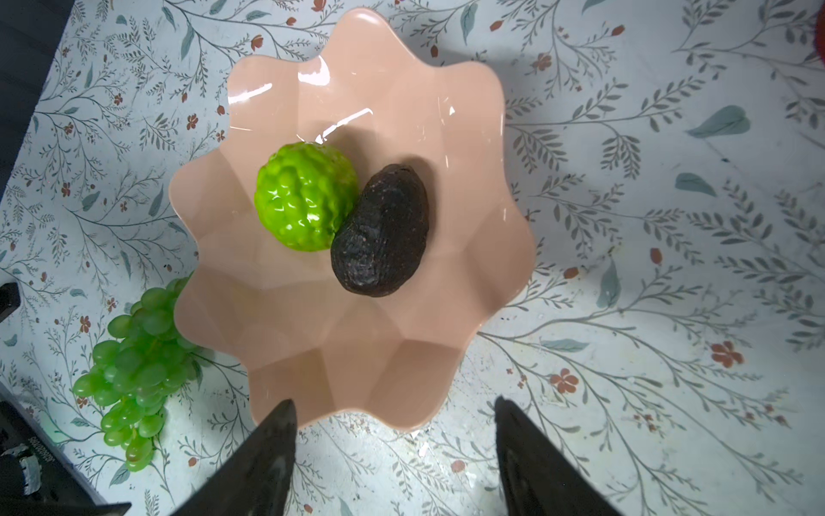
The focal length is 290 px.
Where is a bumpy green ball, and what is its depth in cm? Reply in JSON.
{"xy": [307, 201], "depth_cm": 18.5}
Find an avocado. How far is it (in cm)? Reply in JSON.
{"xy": [382, 231], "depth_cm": 17.8}
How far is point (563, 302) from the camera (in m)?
0.199
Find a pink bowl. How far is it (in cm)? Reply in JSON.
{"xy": [380, 348], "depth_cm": 20.3}
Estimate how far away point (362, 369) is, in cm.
19.6
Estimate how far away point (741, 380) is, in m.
0.169
